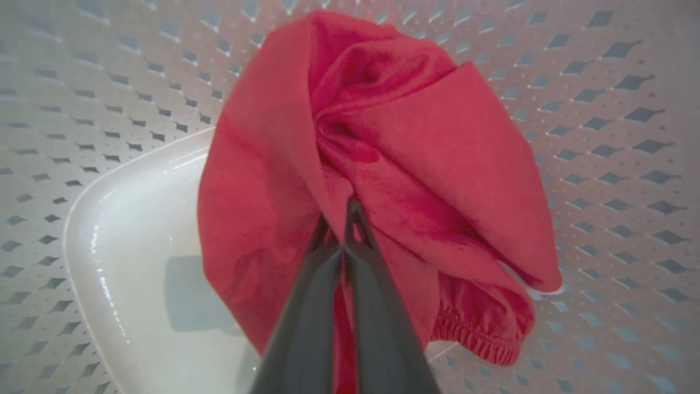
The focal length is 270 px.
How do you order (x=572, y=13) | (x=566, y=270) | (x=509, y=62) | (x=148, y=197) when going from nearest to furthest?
(x=572, y=13) < (x=509, y=62) < (x=566, y=270) < (x=148, y=197)

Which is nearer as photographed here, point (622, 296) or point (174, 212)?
point (622, 296)

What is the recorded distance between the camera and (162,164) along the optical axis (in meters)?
0.147

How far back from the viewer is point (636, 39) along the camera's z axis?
0.250 ft

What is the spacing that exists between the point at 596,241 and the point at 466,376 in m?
0.103

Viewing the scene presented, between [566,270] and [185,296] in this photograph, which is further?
[185,296]

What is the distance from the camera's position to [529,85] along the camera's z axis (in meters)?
0.111

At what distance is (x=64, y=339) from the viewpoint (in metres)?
0.128

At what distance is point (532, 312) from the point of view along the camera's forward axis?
0.436 feet

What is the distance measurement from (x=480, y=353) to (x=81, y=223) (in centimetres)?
23.4

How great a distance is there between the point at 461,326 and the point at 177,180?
0.184m

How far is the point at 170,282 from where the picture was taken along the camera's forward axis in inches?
6.38

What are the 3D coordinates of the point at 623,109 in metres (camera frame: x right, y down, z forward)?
(0.096, -0.028, 0.089)

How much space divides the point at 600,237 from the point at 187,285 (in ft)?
0.724

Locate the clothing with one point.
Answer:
(415, 153)

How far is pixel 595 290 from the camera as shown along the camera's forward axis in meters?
0.121

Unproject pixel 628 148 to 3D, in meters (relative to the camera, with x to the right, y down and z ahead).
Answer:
(0.102, -0.015, 0.093)

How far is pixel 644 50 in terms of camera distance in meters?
0.076
